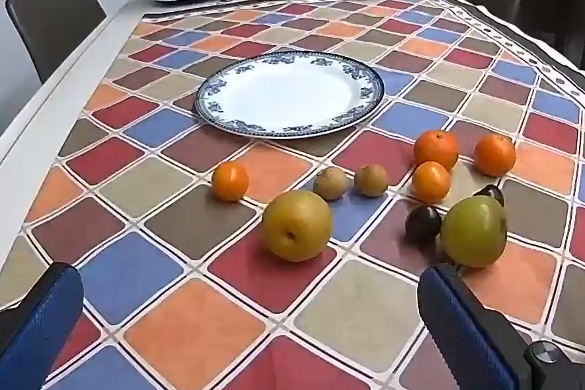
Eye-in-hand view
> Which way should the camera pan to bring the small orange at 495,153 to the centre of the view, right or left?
Right
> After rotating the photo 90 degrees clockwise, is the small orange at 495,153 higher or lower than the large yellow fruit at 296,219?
Lower
